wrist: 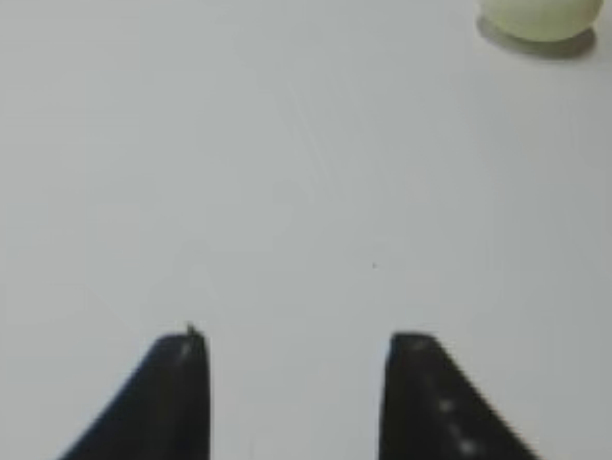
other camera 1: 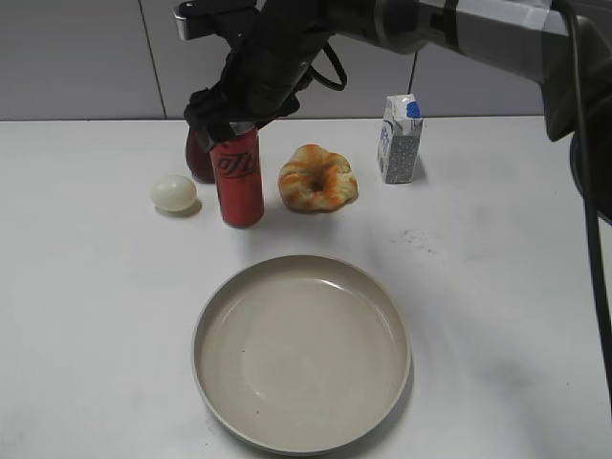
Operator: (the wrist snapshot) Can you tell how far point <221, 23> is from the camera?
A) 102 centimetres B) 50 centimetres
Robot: B
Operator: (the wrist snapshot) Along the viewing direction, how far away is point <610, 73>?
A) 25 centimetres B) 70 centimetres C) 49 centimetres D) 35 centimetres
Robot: C
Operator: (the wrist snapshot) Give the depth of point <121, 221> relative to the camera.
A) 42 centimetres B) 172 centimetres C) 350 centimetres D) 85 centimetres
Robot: A
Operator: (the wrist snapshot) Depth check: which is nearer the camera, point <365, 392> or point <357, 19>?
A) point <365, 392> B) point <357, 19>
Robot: A
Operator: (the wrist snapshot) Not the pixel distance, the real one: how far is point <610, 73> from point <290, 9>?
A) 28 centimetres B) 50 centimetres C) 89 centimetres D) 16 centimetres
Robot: D
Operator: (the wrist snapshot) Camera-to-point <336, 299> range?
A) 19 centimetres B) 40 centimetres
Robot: B
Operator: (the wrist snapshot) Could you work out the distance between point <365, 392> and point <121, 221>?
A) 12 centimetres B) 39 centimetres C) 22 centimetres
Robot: A
